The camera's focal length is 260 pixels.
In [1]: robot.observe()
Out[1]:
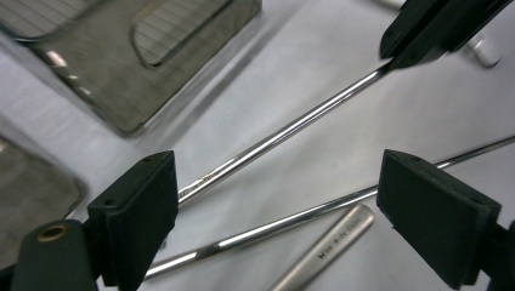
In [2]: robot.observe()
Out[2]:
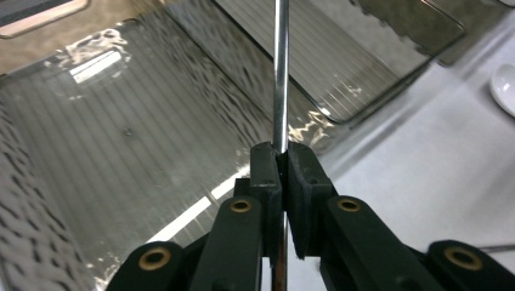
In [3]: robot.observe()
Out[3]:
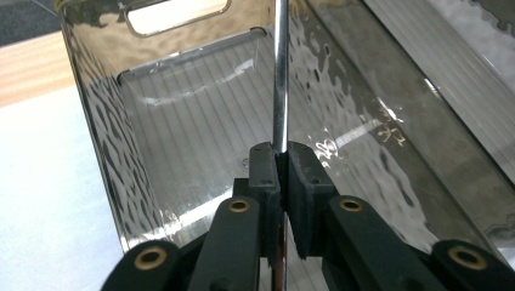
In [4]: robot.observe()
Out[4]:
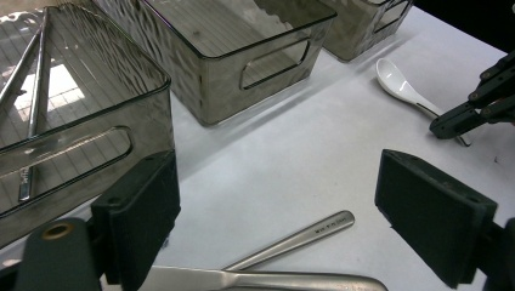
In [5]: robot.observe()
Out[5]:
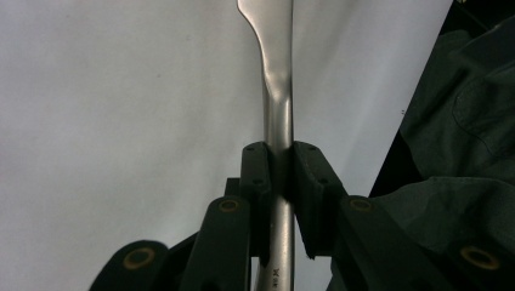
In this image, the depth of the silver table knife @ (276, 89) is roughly nine centimetres.
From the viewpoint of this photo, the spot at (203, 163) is fourteen centimetres away.
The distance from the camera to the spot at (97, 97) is thirteen centimetres.
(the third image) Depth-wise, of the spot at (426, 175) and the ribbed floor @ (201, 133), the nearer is the spot at (426, 175).
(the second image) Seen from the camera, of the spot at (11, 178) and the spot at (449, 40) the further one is the spot at (449, 40).
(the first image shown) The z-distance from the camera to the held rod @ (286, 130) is sixteen centimetres.
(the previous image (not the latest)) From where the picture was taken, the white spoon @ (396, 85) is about thirty-three centimetres away.
